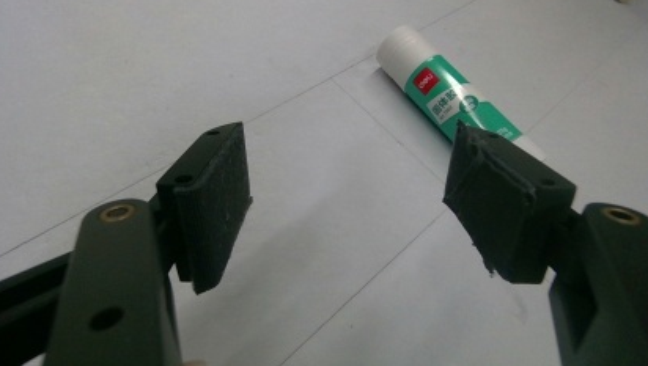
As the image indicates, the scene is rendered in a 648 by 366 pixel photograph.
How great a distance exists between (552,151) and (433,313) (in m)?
0.116

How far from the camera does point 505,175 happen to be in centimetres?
8.1

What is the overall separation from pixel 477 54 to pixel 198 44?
0.167 metres

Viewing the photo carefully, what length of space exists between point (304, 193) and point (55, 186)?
0.330 ft

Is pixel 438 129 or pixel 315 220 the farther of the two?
pixel 438 129

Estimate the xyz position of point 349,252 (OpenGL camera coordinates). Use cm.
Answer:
(1.1, -2.8, -13.9)

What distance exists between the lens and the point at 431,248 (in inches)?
5.70

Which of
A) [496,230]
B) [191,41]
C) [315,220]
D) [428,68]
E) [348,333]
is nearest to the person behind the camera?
[496,230]

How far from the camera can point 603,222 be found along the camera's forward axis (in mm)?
68

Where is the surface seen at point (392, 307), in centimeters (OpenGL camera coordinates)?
(2.6, -4.8, -13.0)

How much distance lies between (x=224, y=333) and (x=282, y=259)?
33 millimetres

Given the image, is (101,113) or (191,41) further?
(191,41)

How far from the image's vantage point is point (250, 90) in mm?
175

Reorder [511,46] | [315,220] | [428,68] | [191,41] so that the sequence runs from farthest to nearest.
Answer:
[511,46] → [191,41] → [428,68] → [315,220]

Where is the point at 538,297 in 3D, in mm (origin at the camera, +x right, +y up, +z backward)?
(88, -47, -139)

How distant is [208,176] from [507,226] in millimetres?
72

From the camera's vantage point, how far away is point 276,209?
0.473 ft

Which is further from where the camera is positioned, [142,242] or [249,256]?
[249,256]

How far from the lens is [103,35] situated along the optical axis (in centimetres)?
18.0

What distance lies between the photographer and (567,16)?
0.245 m

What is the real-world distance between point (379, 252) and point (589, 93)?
17.6 centimetres

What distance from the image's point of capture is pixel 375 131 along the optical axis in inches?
6.78

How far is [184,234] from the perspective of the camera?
0.078m
